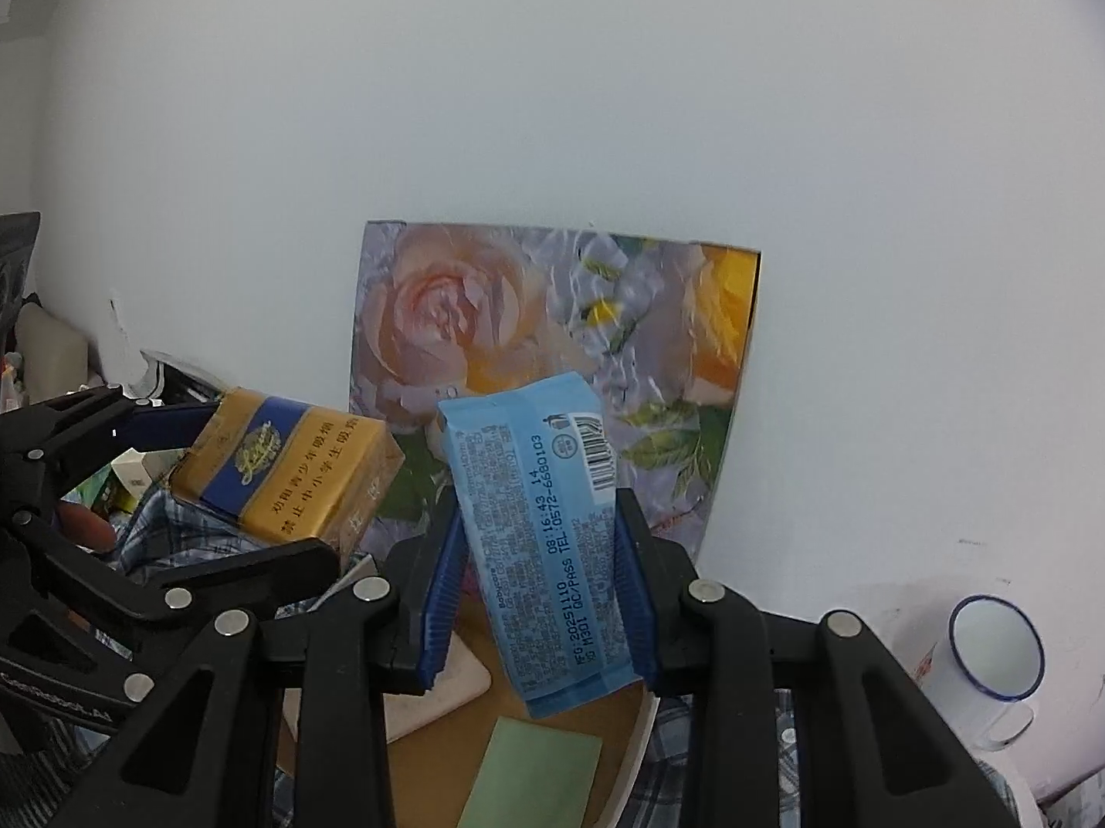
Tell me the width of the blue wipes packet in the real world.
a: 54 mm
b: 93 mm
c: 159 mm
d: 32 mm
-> d
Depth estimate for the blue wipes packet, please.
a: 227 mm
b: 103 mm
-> b
